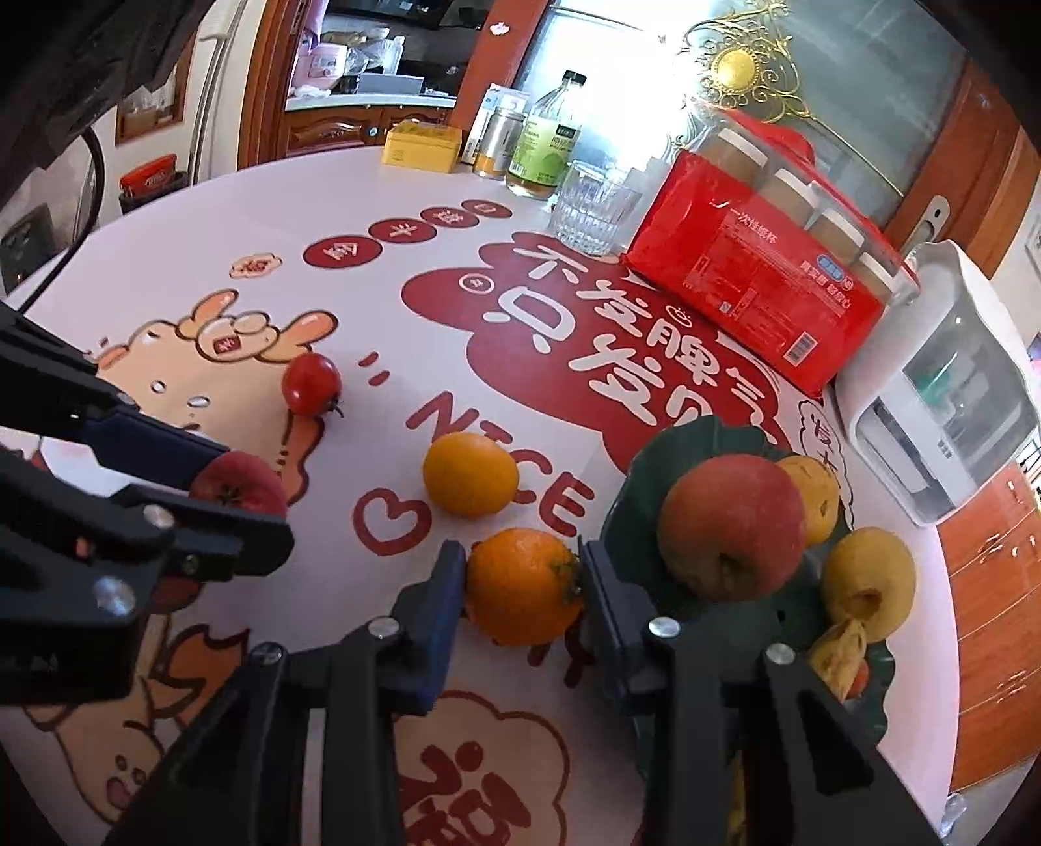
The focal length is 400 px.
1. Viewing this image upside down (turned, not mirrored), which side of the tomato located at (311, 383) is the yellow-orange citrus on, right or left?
Left.
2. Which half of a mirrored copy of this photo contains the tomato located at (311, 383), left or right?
Right.
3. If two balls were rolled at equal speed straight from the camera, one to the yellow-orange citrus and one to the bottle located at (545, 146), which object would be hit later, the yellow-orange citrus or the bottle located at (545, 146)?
The bottle.
